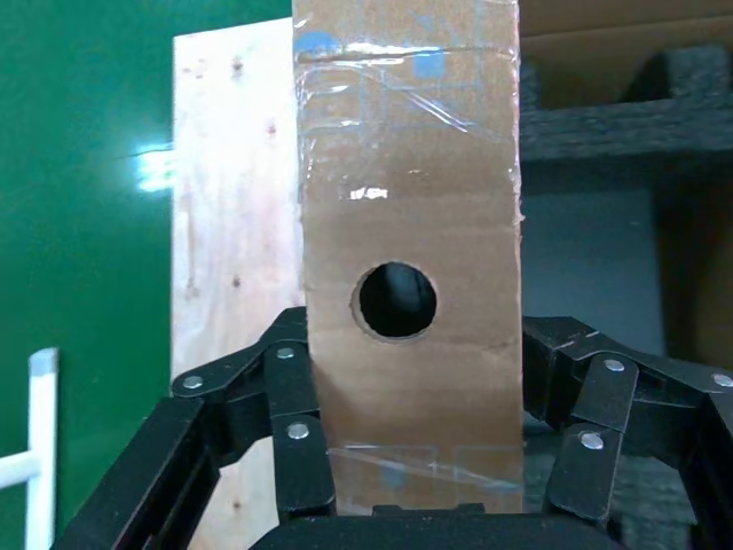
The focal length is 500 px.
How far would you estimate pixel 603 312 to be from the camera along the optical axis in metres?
0.450

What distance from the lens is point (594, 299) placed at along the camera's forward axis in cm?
45.2

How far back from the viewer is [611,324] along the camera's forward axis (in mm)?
449

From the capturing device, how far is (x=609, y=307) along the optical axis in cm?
44.9

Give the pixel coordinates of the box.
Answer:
(408, 207)

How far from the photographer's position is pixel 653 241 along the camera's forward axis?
1.458 ft

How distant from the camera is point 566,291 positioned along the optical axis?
45.6 cm
